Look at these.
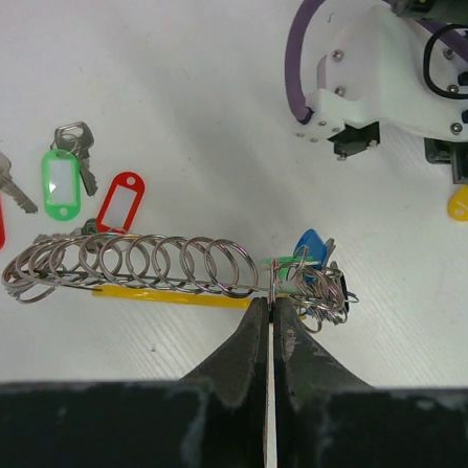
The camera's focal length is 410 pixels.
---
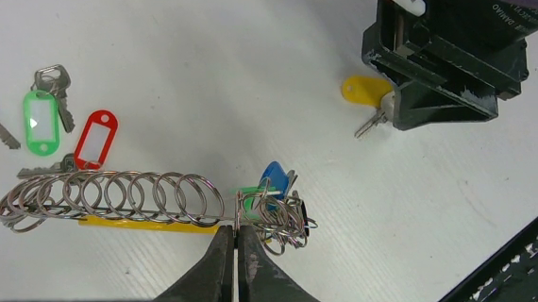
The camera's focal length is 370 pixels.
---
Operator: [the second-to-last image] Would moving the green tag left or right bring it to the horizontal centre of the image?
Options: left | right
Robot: right
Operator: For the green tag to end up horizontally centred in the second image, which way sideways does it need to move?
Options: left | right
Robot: right
